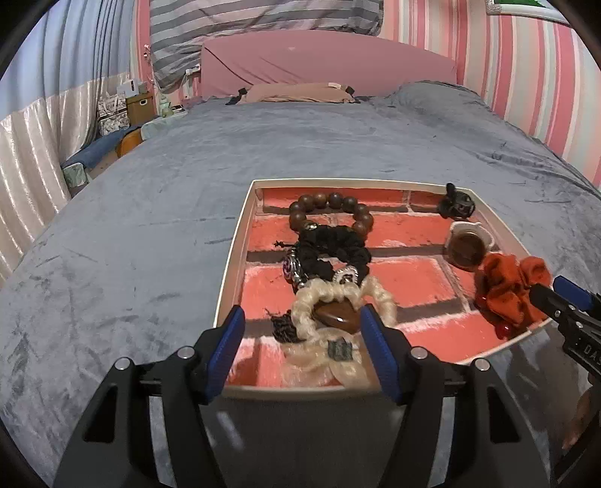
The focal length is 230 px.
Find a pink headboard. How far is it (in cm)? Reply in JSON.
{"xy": [372, 65], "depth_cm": 121.3}
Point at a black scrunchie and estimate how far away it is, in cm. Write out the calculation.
Position in the image: (341, 243)
Opposite edges: (296, 249), (371, 257)
Size in pixels = √((371 - 296)² + (257 - 249)²) = 75 px
Real size ≈ 6.5 cm
Distance = focal length × real size / size in pixels = 230 × 6.5 / 75 = 19.9 cm
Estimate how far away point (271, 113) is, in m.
0.786
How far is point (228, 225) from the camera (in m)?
0.259
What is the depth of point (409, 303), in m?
0.180
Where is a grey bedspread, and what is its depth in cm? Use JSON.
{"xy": [124, 273], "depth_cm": 19.7}
